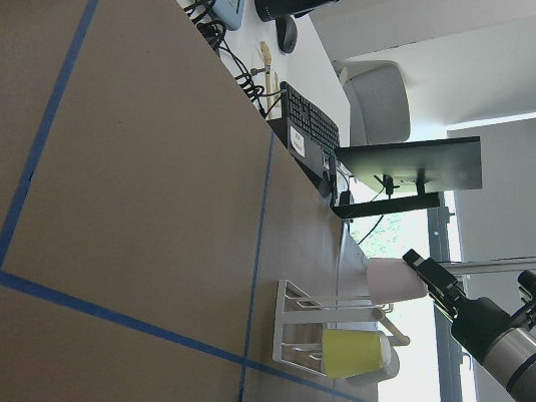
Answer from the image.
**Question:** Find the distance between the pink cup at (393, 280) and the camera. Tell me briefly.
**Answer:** Looks like 78.4 cm.

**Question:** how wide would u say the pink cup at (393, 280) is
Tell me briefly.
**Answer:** I'd say 8.4 cm.

